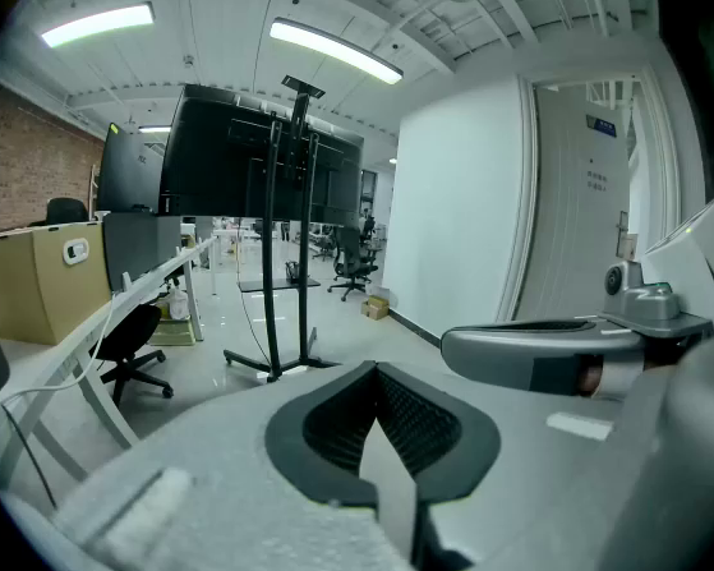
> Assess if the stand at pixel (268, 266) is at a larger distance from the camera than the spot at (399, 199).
No.
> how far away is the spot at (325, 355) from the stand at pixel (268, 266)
About 0.86 meters.
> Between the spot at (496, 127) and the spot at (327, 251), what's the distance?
About 4.36 meters.
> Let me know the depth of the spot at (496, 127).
About 0.94 meters.
